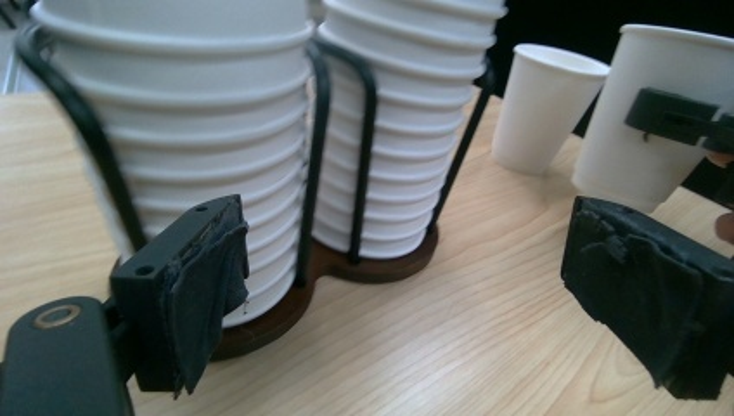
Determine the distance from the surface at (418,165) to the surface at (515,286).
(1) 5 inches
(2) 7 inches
(1) 5 inches

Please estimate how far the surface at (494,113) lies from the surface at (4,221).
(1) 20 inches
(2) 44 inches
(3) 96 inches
(1) 20 inches

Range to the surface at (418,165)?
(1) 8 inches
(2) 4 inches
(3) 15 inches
(1) 8 inches

